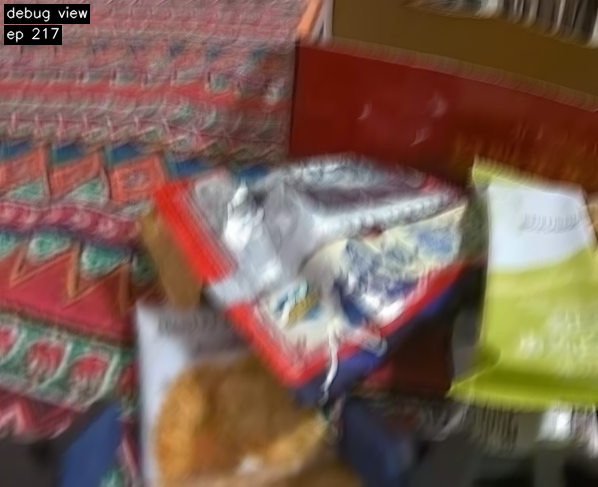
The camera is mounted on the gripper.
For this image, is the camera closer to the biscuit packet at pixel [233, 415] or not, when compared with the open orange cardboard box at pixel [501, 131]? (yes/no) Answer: yes
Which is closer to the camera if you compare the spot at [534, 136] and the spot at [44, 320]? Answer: the spot at [44, 320]
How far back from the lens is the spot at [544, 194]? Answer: roughly 224mm
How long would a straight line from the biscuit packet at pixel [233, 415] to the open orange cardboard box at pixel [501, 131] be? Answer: roughly 209mm
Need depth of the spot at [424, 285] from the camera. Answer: roughly 185mm
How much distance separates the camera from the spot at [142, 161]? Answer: roughly 297mm
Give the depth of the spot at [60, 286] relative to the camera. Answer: roughly 210mm
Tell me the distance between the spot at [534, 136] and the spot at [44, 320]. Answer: roughly 256mm
